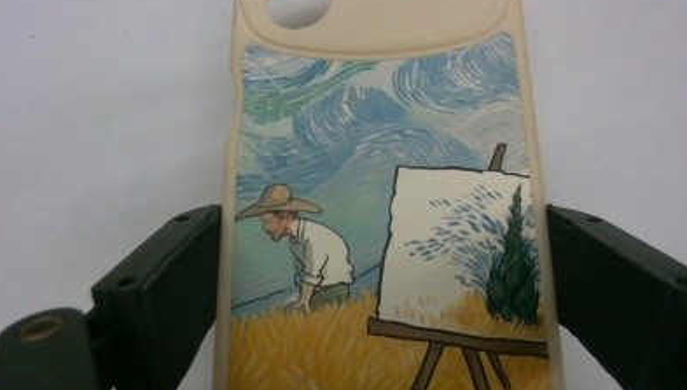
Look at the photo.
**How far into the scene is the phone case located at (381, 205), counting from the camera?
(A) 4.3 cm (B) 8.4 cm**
B

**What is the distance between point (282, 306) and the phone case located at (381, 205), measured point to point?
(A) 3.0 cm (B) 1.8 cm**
A

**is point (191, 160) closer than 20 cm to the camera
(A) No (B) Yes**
B

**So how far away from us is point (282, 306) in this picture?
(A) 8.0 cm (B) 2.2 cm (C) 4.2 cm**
A

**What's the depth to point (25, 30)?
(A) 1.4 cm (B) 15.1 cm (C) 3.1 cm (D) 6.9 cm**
B

